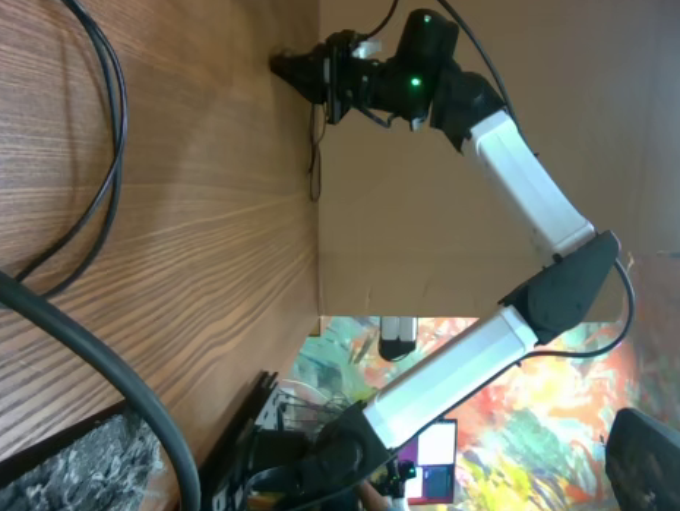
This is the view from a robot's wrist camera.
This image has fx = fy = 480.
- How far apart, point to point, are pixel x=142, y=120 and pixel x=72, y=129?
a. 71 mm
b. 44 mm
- a.
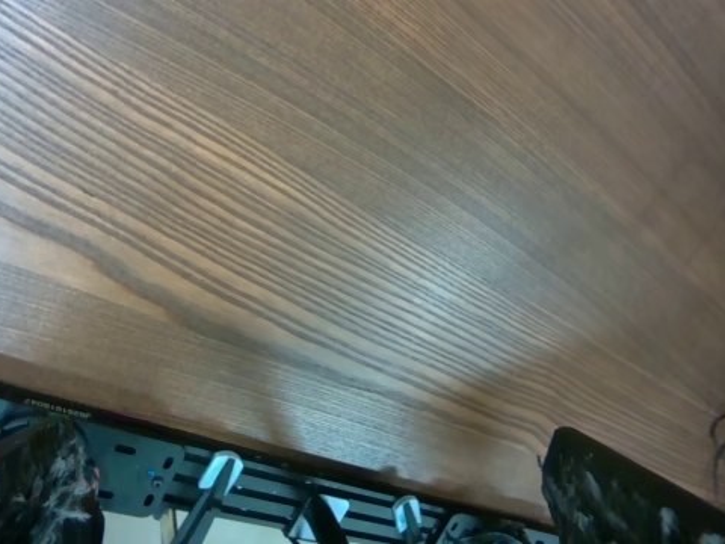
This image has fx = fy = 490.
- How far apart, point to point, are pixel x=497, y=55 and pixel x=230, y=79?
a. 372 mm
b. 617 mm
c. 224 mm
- c.
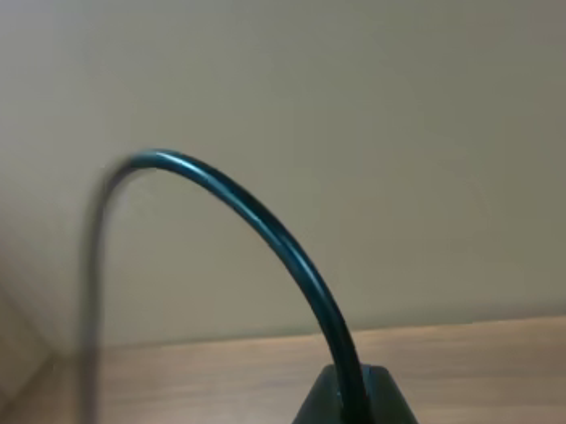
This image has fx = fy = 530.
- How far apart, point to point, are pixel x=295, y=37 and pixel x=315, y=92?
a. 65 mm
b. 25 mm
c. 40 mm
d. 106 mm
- a.
